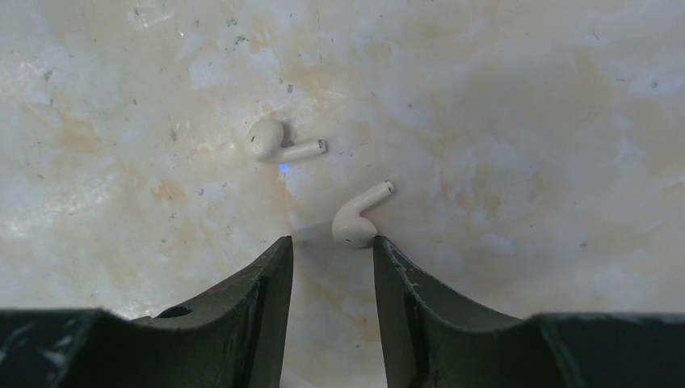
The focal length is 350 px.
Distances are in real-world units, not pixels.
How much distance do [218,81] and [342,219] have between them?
7.8cm

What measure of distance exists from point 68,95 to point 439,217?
0.561 feet

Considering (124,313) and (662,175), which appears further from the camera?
(124,313)

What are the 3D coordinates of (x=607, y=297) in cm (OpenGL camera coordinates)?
(11.3, -4.3, -14.8)

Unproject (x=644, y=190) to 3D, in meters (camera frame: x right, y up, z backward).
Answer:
(0.121, 0.002, -0.138)

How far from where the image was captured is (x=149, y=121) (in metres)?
0.152

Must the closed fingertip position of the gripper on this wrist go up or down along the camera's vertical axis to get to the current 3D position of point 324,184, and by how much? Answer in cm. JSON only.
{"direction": "up", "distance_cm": 2.5}

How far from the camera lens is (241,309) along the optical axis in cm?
7.6

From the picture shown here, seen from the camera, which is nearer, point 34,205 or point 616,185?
point 616,185

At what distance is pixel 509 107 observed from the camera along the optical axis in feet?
0.449

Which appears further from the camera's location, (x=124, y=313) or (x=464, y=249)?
(x=124, y=313)

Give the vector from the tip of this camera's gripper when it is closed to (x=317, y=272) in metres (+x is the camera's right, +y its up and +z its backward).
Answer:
(-0.007, -0.014, -0.009)

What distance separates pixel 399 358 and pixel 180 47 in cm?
14.3

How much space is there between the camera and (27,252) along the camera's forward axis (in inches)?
6.71

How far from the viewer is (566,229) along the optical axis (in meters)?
0.144

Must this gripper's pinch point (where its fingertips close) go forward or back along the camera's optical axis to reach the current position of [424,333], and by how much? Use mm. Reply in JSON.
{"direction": "back", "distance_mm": 89}

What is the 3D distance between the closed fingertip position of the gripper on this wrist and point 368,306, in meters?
0.035

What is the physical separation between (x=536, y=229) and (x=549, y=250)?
11 millimetres

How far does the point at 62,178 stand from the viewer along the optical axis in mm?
161

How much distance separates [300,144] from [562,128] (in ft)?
0.345

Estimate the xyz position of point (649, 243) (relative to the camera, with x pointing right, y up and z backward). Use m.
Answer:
(0.126, -0.019, -0.142)

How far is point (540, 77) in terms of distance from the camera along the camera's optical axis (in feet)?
0.438

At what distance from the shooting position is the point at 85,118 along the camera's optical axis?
0.154 m

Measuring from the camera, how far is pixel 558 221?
14.4cm

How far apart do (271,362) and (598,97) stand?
0.149 meters
